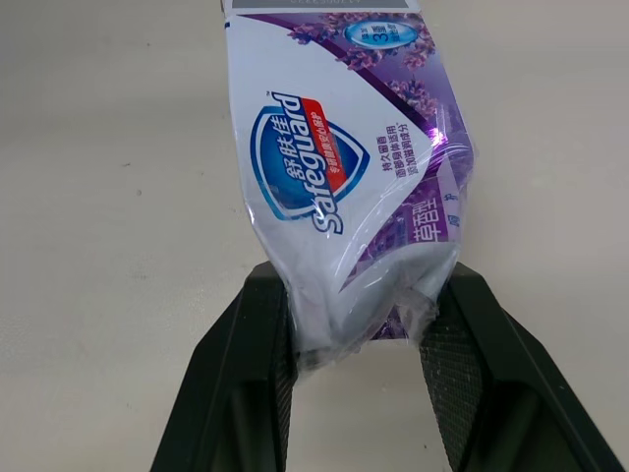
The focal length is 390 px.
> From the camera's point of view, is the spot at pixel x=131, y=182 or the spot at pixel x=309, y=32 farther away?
spot at pixel x=131, y=182
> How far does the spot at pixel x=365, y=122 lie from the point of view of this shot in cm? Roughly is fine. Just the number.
9
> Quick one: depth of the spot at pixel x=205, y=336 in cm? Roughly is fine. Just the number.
6
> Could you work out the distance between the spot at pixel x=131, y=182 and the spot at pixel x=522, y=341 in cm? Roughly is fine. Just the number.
14
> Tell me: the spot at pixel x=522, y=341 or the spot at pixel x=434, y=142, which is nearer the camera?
spot at pixel x=522, y=341
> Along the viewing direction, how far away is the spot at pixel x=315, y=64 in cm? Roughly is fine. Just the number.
9
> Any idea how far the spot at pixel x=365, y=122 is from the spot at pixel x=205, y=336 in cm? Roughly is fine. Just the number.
6
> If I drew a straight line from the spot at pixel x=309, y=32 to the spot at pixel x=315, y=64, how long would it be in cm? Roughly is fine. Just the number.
1
